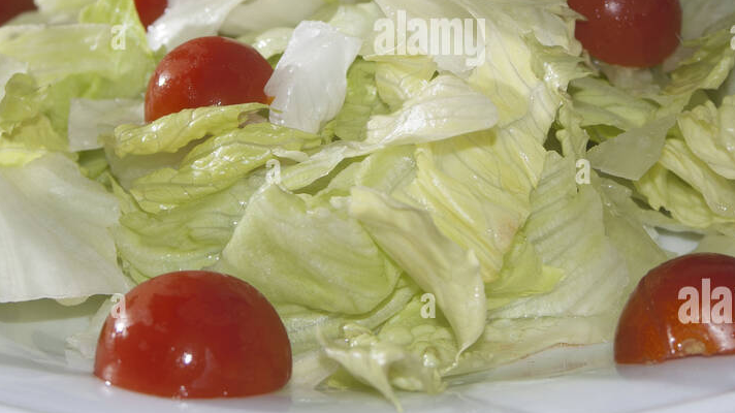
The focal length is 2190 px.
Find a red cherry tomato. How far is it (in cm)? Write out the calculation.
Location: (193, 340)
Opposite edges: (99, 337), (289, 341)
Apparent span = √((289 − 99)² + (341 − 337)²) = 190 px
Actual span ≈ 2.9 cm
Depth = focal length × actual span / apparent span = 2190 × 2.9 / 190 = 33.4 cm
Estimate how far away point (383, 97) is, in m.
0.385
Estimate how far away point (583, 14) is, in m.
0.386
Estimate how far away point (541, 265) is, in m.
0.365
